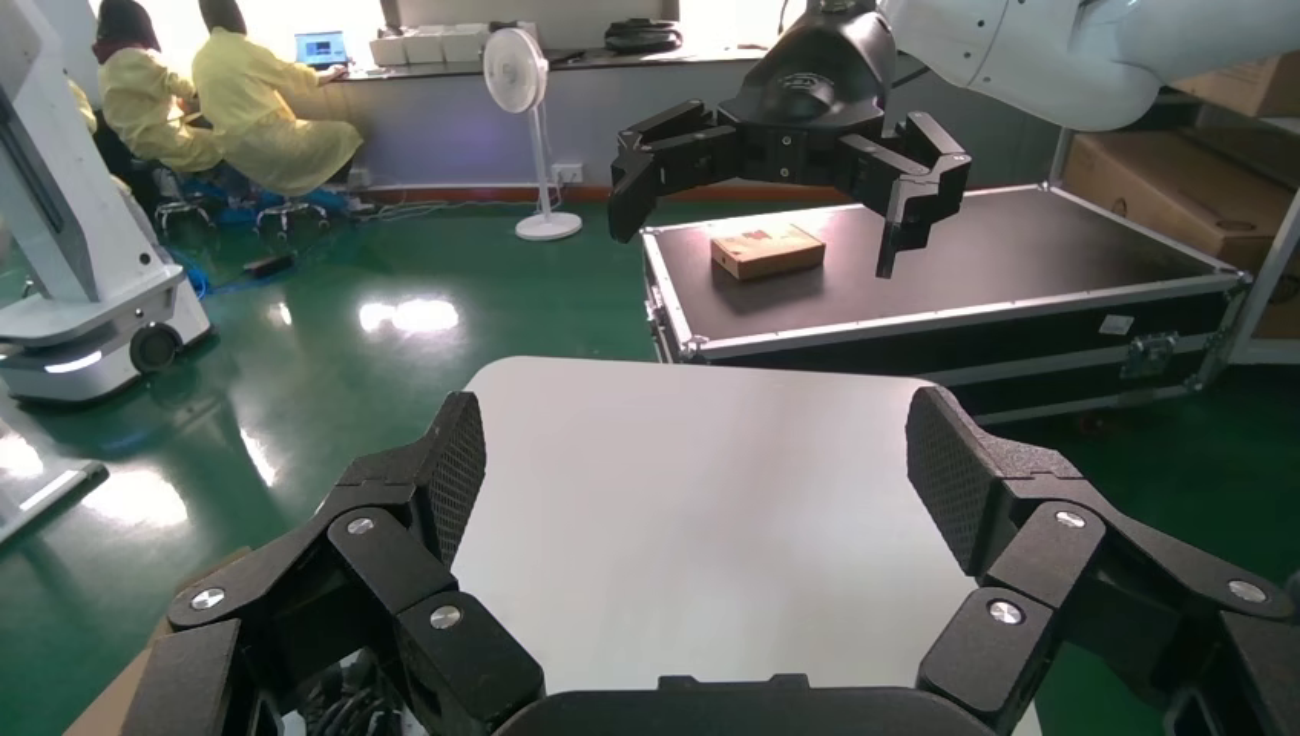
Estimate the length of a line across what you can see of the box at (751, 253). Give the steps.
True size ≈ 27.9 cm
Opposite edges: (715, 261), (820, 241)
Apparent size = √((820 - 715)² + (261 - 241)²) = 107 px
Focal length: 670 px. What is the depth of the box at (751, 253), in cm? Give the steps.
Distance from the camera = focal length × true size / apparent size = 670 × 27.9 / 107 = 174.7 cm
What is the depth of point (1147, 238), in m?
1.904
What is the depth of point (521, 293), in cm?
284.4
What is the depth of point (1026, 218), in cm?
204.0
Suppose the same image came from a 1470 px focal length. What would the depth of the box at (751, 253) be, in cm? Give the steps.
Distance from the camera = focal length × true size / apparent size = 1470 × 27.9 / 107 = 383.3 cm
